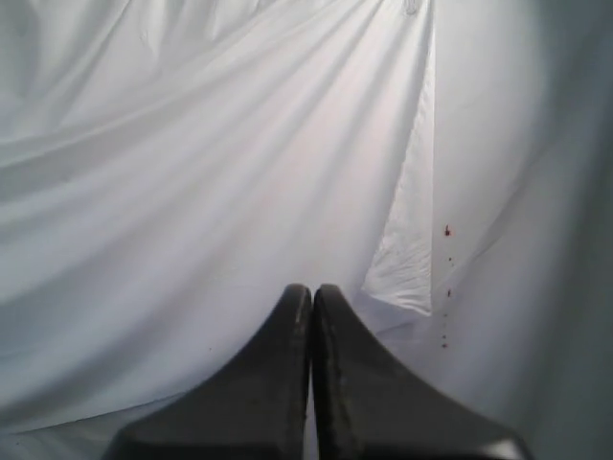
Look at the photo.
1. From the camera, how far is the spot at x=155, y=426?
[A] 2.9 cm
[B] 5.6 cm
B
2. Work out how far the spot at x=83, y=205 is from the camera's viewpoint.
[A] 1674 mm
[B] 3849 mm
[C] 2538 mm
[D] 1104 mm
D
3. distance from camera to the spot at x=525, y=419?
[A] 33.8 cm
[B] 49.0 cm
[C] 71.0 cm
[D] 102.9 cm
D
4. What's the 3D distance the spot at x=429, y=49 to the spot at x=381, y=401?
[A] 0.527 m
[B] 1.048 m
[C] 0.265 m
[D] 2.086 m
B
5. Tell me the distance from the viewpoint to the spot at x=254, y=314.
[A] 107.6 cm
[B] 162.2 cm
A
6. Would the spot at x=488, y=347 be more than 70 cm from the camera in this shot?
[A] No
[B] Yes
B
